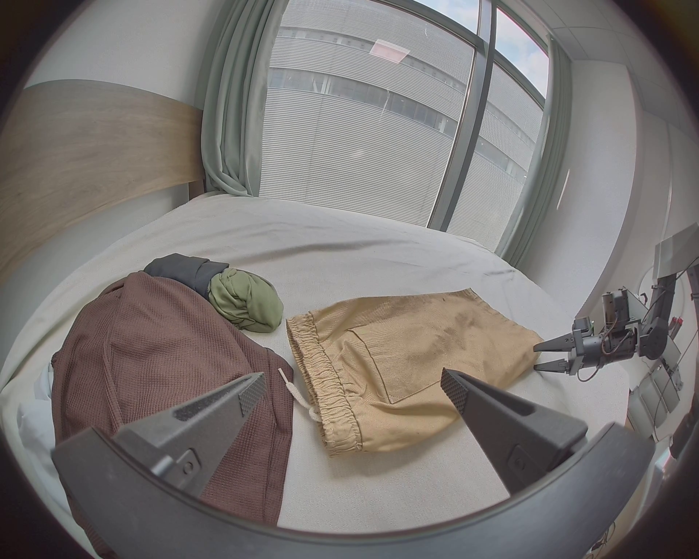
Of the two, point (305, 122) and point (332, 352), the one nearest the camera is point (332, 352).
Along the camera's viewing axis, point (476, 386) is 0.06 m out.
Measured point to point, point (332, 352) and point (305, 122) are 1.26 m apart.
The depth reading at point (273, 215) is 0.71 m.
